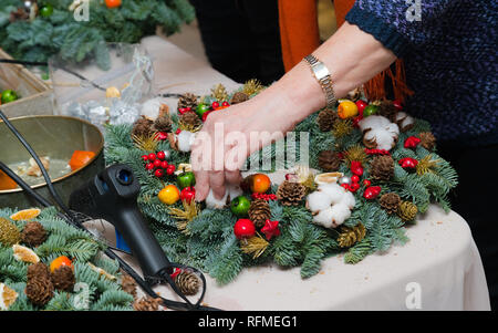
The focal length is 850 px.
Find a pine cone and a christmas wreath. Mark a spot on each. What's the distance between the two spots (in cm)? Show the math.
Pine cone: pixel (291, 193), depth ≈ 100.4 cm
Christmas wreath: pixel (298, 207), depth ≈ 100.7 cm
Offset across the image ≈ 1.9 cm
Depth offset = 100.7 - 100.4 = 0.3 cm
Total distance = √(offset across the image² + depth offset²) = √(1.9² + 0.3²) = 1.9 cm
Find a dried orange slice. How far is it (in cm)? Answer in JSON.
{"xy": [26, 215], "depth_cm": 100.7}
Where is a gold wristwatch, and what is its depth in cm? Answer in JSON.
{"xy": [322, 79], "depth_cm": 98.6}
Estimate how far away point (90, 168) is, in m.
1.04
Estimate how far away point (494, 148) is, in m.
1.14
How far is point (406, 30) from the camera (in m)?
0.97
